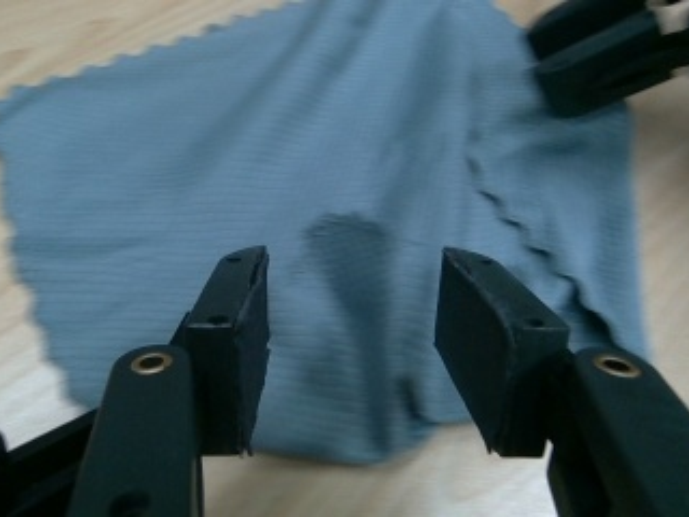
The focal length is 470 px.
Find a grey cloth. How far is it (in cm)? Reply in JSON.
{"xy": [334, 134], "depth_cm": 18.0}
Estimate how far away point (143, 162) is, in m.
0.17
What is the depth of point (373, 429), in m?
0.13
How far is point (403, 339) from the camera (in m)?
0.14
